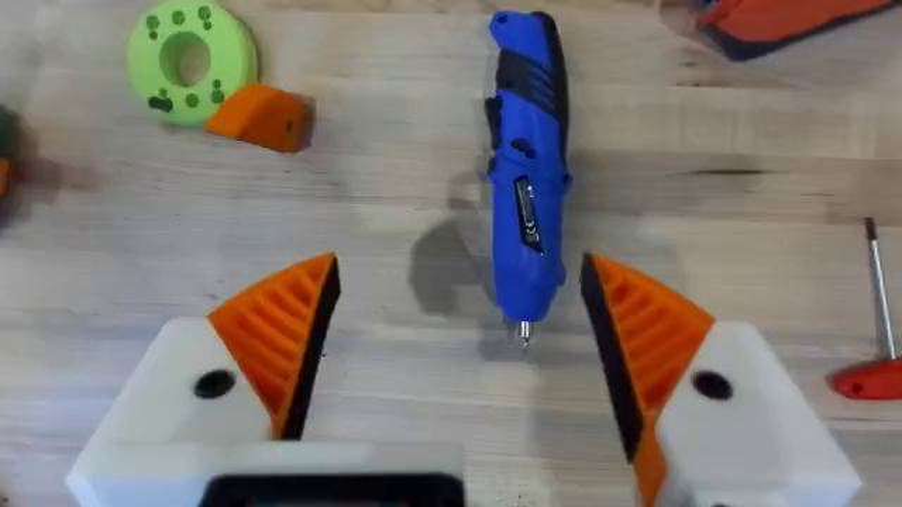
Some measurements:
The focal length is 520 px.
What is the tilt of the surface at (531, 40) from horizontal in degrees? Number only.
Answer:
3
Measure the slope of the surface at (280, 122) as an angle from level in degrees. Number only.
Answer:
88
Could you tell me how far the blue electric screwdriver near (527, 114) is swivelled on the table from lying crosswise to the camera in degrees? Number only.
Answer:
87
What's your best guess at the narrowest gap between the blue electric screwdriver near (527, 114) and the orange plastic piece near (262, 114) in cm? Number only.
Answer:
12.6
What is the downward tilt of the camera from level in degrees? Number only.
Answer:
83
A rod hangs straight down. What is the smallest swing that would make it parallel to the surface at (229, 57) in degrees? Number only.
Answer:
89
